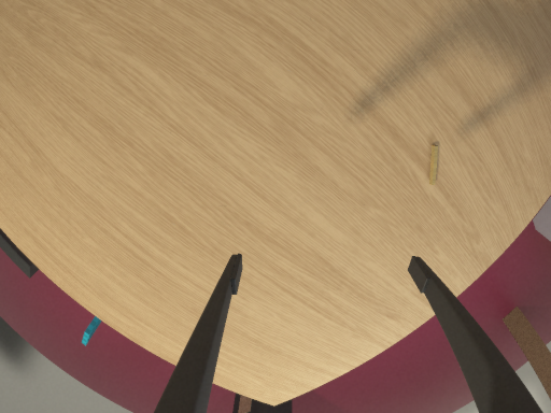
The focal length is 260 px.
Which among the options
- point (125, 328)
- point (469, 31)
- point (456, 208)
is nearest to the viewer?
point (469, 31)

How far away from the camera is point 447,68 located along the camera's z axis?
7.33 inches

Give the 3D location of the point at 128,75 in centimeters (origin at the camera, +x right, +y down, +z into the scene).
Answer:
(-14.0, -12.4, 20.2)

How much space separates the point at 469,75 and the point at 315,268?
0.263 metres

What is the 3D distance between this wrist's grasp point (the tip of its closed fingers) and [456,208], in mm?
199

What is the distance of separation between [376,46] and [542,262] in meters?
2.427

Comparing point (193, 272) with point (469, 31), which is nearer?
point (469, 31)

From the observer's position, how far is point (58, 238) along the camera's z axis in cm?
28.6

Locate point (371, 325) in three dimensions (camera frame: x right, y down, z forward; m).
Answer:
(0.133, 0.164, 0.321)

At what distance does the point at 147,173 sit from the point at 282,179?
13.5cm

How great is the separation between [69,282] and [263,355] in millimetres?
334

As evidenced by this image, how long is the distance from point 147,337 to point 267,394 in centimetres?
25.1

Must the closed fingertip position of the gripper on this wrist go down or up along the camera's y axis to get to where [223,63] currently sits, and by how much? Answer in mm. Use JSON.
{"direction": "up", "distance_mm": 155}

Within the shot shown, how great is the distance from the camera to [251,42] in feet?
0.625

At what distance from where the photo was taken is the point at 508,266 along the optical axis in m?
1.302

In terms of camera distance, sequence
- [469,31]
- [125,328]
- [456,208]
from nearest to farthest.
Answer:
1. [469,31]
2. [456,208]
3. [125,328]

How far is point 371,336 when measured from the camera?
332mm

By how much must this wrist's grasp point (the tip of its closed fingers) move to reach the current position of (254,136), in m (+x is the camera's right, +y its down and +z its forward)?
(-0.050, -0.095, 0.079)

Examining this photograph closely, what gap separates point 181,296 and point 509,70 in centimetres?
47.5

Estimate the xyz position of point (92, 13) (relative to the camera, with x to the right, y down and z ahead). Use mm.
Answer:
(-188, -198, 170)

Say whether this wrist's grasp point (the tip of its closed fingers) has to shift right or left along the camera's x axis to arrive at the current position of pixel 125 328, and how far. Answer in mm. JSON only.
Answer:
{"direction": "left", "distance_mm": 282}

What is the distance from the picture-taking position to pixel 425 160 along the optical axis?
8.88 inches

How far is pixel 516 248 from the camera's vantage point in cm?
124.3

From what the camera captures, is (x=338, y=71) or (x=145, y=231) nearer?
(x=338, y=71)

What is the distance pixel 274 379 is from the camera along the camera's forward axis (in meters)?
0.389

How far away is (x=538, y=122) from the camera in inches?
7.56

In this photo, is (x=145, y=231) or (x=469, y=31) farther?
(x=145, y=231)
